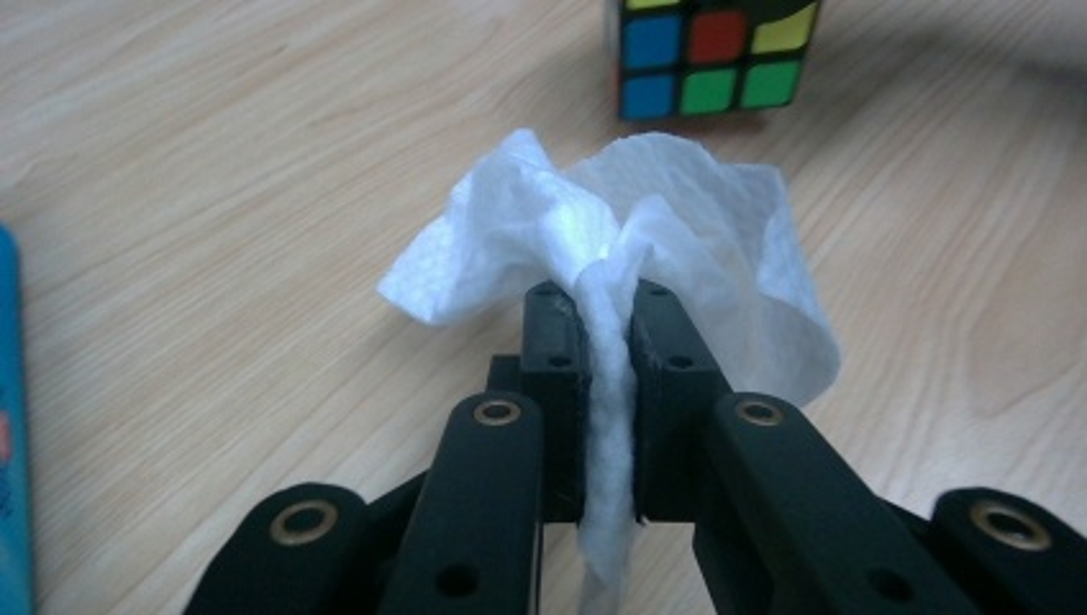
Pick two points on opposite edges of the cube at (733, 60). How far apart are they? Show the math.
Actual size ≈ 5.3 cm
Edges: (616, 60), (801, 60)
Apparent size = 801 - 616 = 185 px
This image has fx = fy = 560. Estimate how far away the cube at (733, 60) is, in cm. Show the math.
Distance = focal length × actual size / apparent size = 560 × 5.3 / 185 = 16.0 cm
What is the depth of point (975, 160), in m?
0.183
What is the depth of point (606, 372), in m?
0.083
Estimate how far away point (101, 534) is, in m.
0.126
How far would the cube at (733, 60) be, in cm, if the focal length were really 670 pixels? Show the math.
Distance = focal length × actual size / apparent size = 670 × 5.3 / 185 = 19.2 cm
